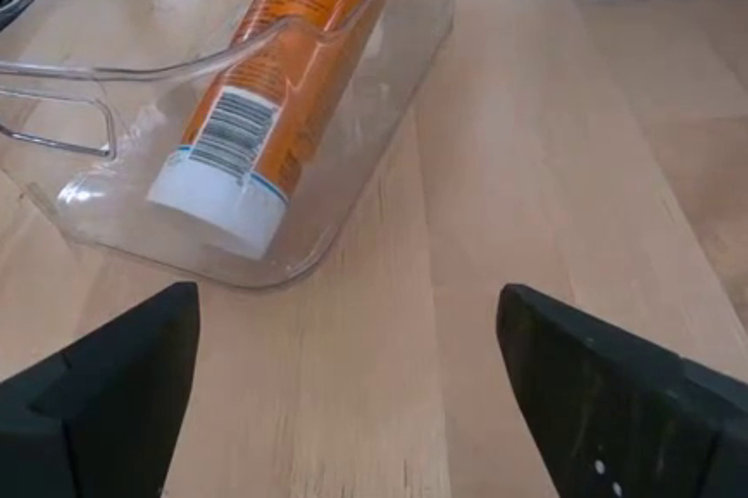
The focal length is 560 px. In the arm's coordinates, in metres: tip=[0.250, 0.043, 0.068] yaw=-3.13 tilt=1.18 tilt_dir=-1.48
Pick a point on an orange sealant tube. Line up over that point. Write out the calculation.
Orange sealant tube: at (230, 176)
Going straight down, the gripper lands at: (381, 489)
Error right in the image: about -0.036 m
Error up in the image: about 0.083 m
Image right, in the arm's axes = (cos(yaw), sin(yaw)) = (cos(-3.13), sin(-3.13)) = (-1.000, -0.012)
Image up, in the arm's axes = (-sin(yaw), cos(yaw)) = (0.012, -1.000)
Move = error right * image right + error up * image up = -0.036 * (-1.000, -0.012) + 0.083 * (0.012, -1.000) = (0.037, -0.083) m
New position = tip + move = (0.250, 0.043) + (0.037, -0.083) = (0.287, -0.040) m
Length of the move = sqrt(0.037^2 + (-0.083)^2) = 0.091 m
Lined up already (within 0.02 m)? 0.091 >= 0.02, so no
